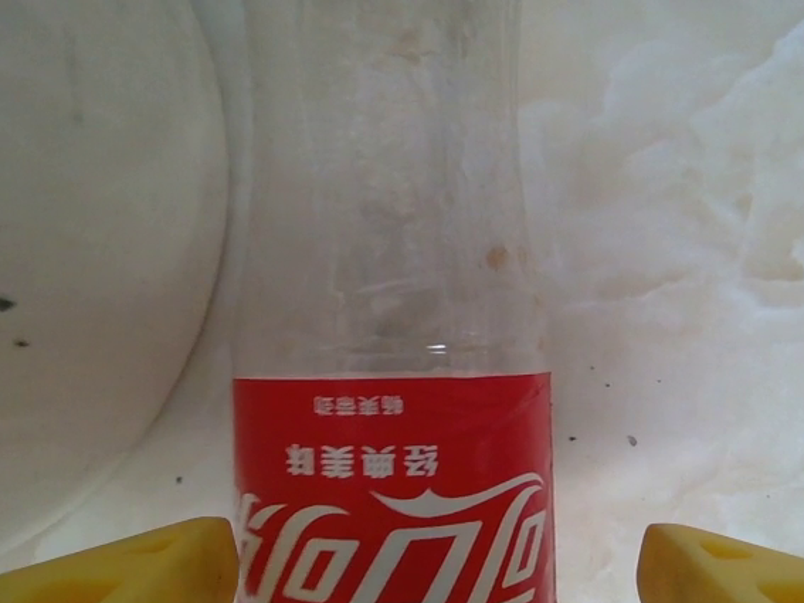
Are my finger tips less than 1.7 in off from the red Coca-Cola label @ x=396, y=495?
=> yes
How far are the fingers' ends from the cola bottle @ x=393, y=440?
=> 0.024 m
